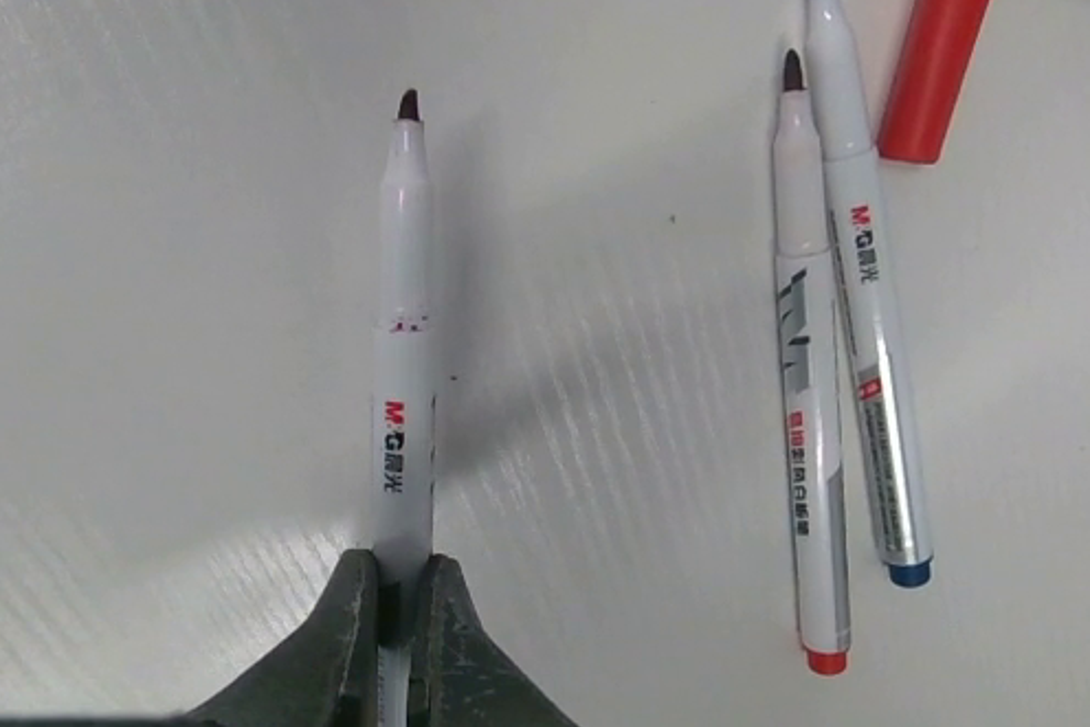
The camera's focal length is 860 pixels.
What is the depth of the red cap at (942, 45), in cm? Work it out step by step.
Actual size: about 1.2 cm
Opposite edges: (907, 34), (970, 55)
Size in pixels = sqrt((970 - 907)^2 + (55 - 34)^2) = 66 px
Distance from the camera = focal length * actual size / size in pixels = 860 * 1.2 / 66 = 15.6 cm
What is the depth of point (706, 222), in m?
0.162
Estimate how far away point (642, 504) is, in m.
0.181
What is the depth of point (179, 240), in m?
0.143
